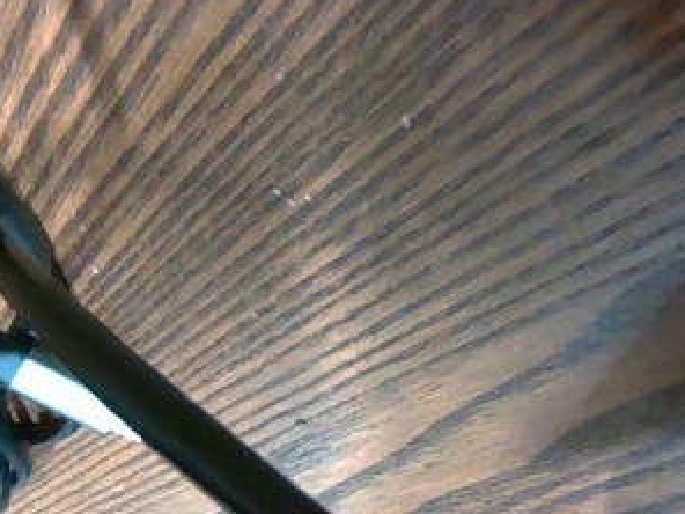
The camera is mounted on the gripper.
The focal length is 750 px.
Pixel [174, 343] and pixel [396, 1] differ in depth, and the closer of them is pixel [396, 1].
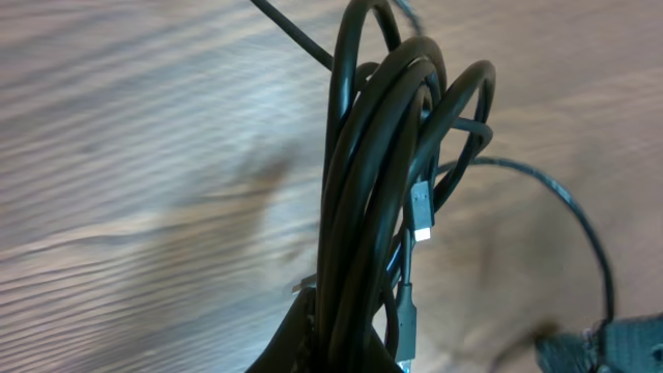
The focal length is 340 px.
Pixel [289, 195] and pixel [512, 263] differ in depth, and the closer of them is pixel [289, 195].
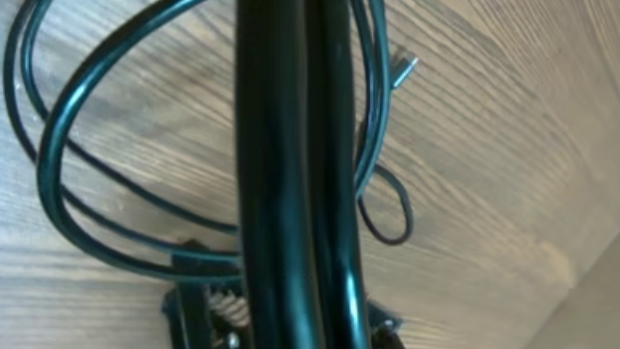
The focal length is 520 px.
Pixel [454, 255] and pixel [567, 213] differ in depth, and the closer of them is pixel [454, 255].
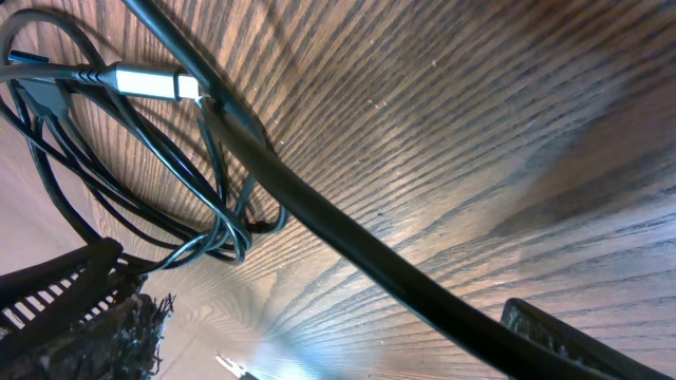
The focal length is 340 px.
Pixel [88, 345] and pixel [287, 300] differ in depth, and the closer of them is pixel [88, 345].
